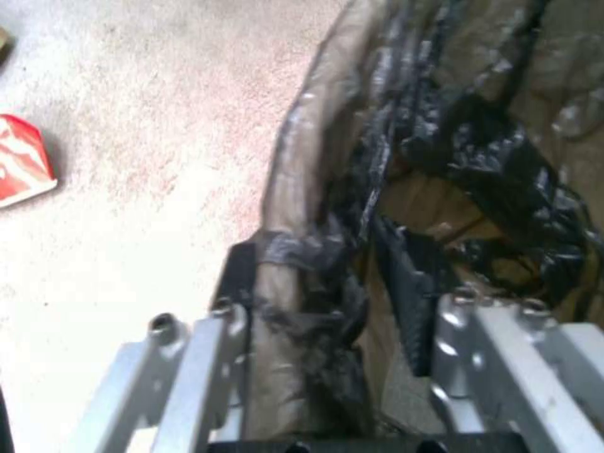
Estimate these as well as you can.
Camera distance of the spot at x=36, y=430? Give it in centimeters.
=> It's roughly 30.8 centimeters from the lens.
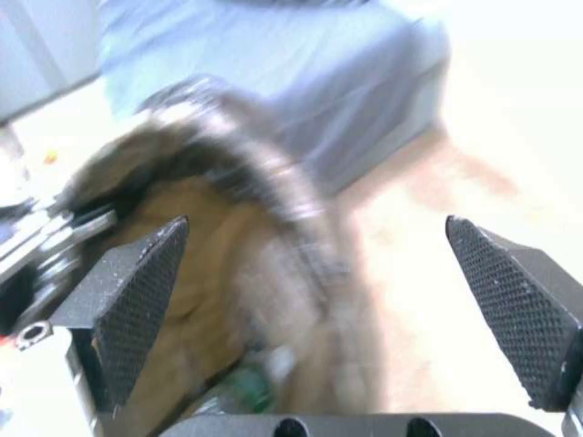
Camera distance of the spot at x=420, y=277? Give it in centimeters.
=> It's roughly 66.5 centimeters from the lens.
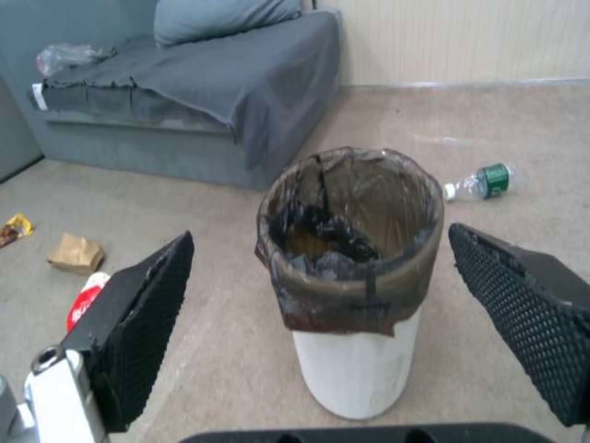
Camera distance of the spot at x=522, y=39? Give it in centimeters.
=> It's roughly 120.7 centimeters from the lens.
